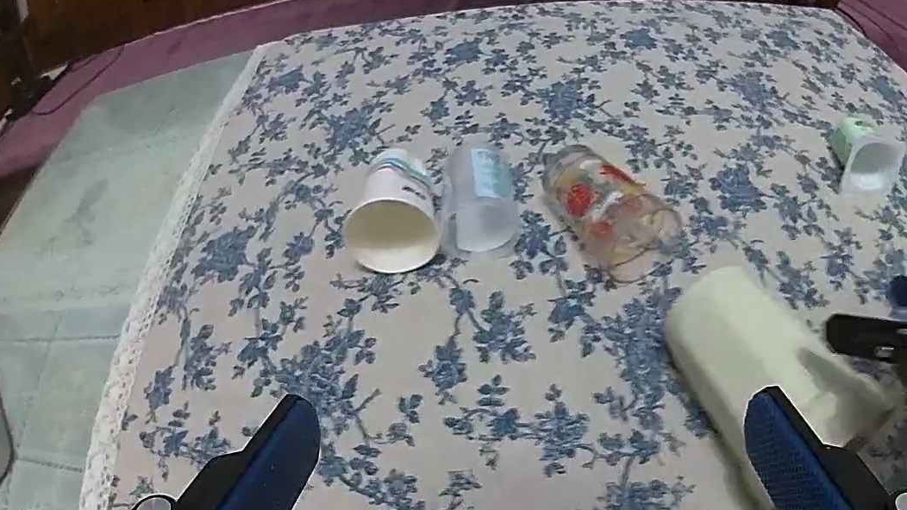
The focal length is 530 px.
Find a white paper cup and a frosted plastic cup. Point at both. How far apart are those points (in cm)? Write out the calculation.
White paper cup: pixel (397, 226), depth ≈ 37.7 cm
Frosted plastic cup: pixel (481, 204), depth ≈ 37.8 cm
Offset in the image plane ≈ 6.3 cm
Depth offset = 37.8 - 37.7 = 0.1 cm
Total distance = sqrt(offset in the image plane^2 + depth offset^2) = sqrt(6.3^2 + 0.1^2) = 6.3 cm
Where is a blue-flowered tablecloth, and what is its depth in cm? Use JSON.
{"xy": [501, 437], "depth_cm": 30.6}
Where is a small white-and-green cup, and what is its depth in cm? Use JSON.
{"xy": [867, 157], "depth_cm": 43.0}
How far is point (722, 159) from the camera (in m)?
0.485
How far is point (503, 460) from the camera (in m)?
0.296
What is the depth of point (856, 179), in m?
0.445
